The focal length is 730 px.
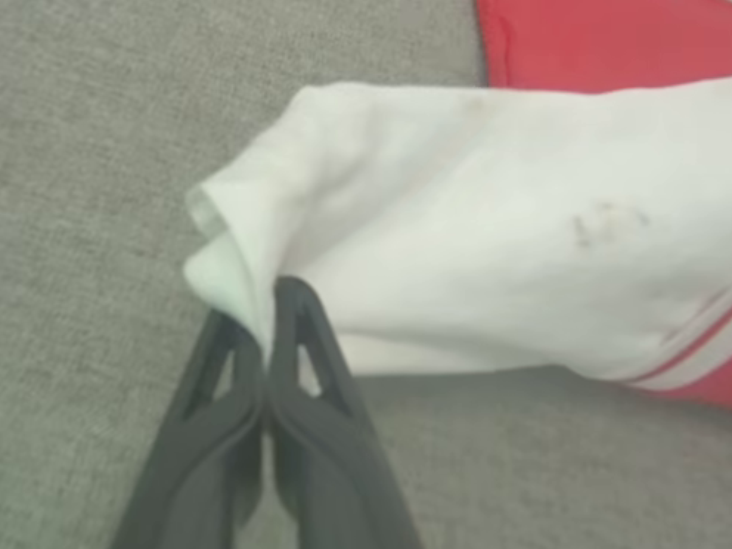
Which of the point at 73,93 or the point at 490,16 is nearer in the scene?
the point at 73,93

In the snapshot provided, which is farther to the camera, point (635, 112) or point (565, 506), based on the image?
point (565, 506)

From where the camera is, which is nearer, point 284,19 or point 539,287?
point 539,287

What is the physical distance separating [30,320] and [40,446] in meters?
0.026

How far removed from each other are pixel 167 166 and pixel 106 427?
69 mm

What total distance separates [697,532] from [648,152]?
95 millimetres

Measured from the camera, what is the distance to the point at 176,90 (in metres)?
0.192

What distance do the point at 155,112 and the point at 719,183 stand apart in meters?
0.130

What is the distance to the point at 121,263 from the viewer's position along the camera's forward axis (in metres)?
0.156

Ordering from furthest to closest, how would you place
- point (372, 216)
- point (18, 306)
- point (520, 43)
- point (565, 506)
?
point (520, 43) → point (565, 506) → point (18, 306) → point (372, 216)

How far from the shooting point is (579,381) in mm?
185

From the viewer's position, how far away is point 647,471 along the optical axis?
179 mm

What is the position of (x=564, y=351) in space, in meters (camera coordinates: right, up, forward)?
(0.038, -0.015, 0.145)

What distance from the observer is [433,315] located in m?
0.125

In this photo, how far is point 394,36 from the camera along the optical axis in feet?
0.799

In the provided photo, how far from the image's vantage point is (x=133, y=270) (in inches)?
6.13

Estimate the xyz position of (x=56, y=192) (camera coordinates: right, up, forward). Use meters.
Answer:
(-0.071, 0.019, 0.160)

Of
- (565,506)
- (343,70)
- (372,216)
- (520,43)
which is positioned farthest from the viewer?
(520,43)

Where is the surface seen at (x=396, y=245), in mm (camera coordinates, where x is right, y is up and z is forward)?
(5, 5, 120)

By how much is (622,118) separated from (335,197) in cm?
5.7

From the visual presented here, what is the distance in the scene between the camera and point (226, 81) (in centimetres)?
20.0

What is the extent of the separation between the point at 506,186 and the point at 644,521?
0.305 ft

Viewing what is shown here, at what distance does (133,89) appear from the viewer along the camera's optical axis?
186 mm
